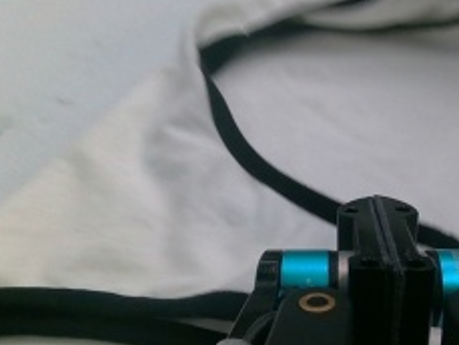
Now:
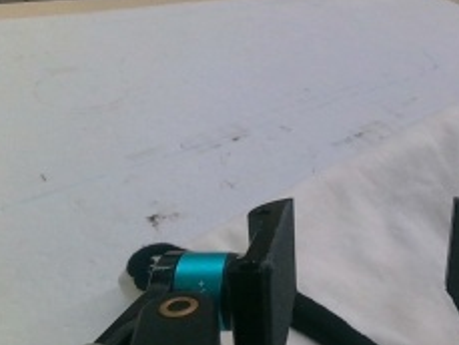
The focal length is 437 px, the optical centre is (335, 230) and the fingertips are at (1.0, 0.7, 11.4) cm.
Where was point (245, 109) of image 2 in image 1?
[10, 88]
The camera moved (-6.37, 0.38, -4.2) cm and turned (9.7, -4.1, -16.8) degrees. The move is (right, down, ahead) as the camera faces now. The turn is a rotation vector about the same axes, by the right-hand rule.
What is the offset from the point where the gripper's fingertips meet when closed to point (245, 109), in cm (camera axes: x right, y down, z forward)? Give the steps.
Match in image 1: (10, 88)
Lens distortion: small
Without the rotation = (10, 88) rotated by (-9.7, 4.1, 16.8) degrees = (110, 96)
Shift in x = 110 - 245 = -135 px
Pixels from centre = 110 - 335 = -225 px
Depth = (focal length * move right - pixels from centre * move ahead) / shift = (437 * (-6.37) - (-225) * (-4.2)) / (-135) = (-2783.69 - 945) / (-135) = -3728.69 / (-135) = 27.6 cm
Right of the camera = (x - centre x) * depth / focal length = (245 - 335) * 27.6 / 437 = -5.7 cm
Down from the camera = (y - centre y) * depth / focal length = (109 - 230) * 27.6 / 437 = -7.6 cm
Offset = (right, down, depth) - fingertips = (-5.7, -7.6, 27.6) - (1.0, 0.7, 11.4) = (-6.7, -8.3, 16.2) cm
Is that point where the fingertips would close? no
